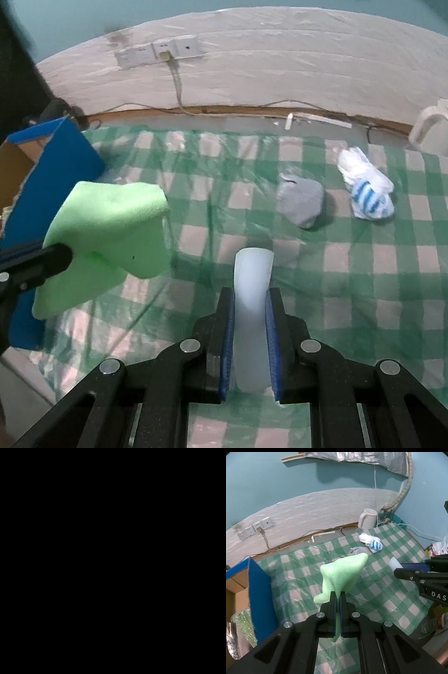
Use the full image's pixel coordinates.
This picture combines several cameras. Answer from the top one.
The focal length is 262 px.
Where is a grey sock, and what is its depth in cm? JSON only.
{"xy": [301, 202], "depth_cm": 26.1}
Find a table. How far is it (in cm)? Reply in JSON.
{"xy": [407, 278], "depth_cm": 25.6}
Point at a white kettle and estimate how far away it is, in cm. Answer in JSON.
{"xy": [443, 128], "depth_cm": 53.3}
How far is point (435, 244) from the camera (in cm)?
26.4
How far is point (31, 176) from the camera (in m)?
0.228
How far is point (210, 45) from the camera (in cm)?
67.2
